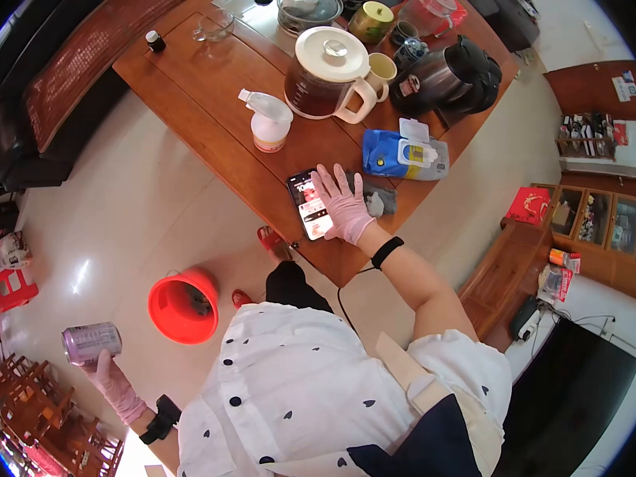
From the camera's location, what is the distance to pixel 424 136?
1.776 ft

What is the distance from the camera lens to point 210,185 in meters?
1.070

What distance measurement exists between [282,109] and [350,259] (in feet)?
1.316

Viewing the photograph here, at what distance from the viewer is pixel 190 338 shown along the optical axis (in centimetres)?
90.3

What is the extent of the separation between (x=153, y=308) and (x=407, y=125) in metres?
1.160

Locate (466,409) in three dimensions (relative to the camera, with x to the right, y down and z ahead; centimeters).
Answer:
(11.8, 13.2, 13.0)

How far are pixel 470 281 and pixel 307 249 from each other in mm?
1320

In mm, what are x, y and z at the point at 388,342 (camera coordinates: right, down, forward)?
(77, 112, 242)

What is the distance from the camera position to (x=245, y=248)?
3.880 feet

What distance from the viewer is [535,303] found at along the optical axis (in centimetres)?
109.9

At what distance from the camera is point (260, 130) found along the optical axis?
16.06 inches

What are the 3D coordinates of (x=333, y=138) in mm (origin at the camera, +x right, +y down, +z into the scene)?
(39, -244, 564)

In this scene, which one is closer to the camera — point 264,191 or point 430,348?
point 430,348

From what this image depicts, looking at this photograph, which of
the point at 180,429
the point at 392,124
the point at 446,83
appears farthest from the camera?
the point at 392,124

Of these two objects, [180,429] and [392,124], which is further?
[392,124]

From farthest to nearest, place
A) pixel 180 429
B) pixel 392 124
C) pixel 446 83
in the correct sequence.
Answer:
pixel 392 124 → pixel 446 83 → pixel 180 429

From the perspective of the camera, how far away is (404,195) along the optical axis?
62.5 cm

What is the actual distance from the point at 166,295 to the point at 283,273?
2.092ft

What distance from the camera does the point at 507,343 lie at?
1.128m

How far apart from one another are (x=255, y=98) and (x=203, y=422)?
434 millimetres

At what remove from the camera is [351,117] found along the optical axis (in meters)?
0.513

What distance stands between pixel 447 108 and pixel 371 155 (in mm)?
250
